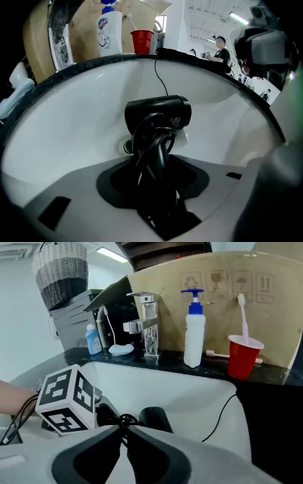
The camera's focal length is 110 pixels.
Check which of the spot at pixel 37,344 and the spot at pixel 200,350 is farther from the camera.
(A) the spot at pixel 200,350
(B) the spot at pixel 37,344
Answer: (B) the spot at pixel 37,344
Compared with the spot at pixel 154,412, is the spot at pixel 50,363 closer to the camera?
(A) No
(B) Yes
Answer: (A) No
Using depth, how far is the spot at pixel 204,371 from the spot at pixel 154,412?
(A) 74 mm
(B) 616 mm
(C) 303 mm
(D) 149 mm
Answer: (D) 149 mm
